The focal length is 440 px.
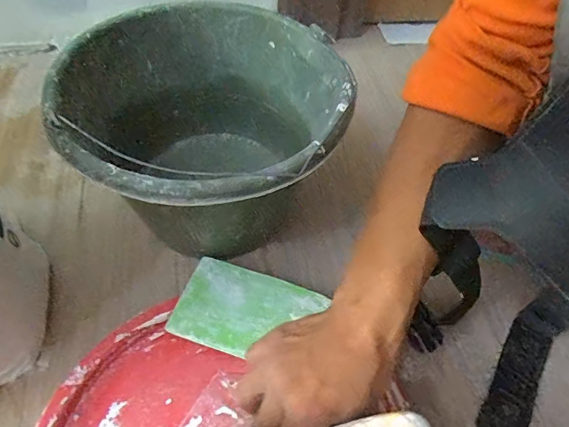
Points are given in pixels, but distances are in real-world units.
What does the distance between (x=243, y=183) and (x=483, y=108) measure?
0.167m

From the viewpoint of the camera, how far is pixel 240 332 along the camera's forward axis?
384mm

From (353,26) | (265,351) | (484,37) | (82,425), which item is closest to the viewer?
(484,37)

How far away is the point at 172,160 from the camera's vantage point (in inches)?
18.90

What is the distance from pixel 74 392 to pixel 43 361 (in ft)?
0.176

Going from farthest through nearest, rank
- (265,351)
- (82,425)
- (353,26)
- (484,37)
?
1. (353,26)
2. (82,425)
3. (265,351)
4. (484,37)

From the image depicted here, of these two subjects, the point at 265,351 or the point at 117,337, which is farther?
the point at 117,337

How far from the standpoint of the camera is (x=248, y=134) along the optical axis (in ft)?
1.619

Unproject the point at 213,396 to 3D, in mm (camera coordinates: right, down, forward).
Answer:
(-60, 154, 368)

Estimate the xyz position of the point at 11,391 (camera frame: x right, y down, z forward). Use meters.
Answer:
(-0.227, 0.148, 0.369)

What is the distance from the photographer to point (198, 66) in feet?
1.538

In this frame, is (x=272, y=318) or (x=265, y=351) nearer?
(x=265, y=351)

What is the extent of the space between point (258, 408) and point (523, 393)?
250 mm

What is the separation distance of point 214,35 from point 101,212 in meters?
0.224

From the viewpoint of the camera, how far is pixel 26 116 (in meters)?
0.569

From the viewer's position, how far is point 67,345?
0.403 meters

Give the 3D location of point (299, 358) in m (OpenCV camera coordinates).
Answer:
(0.010, 0.096, 0.287)

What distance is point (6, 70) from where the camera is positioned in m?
0.616

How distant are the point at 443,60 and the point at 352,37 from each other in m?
0.466

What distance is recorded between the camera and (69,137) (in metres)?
0.315

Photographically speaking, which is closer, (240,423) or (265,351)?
(265,351)

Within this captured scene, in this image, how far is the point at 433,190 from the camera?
279 millimetres

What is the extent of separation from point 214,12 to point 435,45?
0.764ft
